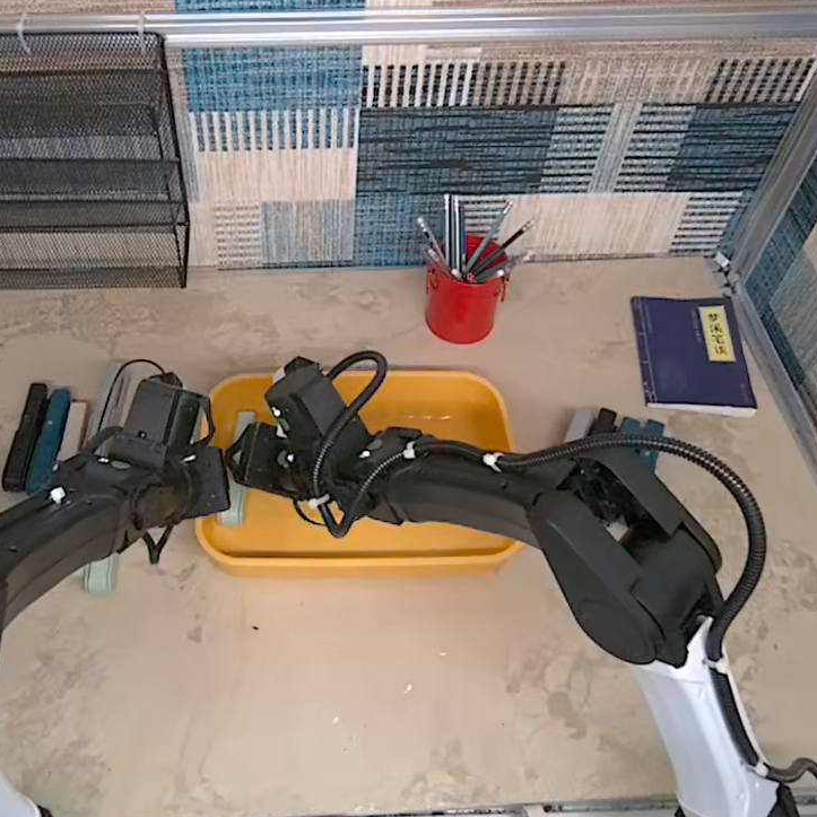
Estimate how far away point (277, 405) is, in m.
0.801
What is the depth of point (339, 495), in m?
0.750
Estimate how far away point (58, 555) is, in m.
0.578
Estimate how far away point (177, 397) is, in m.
0.752
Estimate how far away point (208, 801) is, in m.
0.800
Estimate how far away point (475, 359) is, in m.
1.136
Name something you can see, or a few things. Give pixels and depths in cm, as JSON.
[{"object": "red pen cup", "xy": [459, 310], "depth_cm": 111.5}]
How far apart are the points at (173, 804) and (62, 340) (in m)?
0.606
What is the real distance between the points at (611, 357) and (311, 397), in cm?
53.8
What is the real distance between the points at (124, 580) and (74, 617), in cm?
6.5
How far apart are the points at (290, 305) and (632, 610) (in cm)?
72.9
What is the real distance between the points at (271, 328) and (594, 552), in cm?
67.2
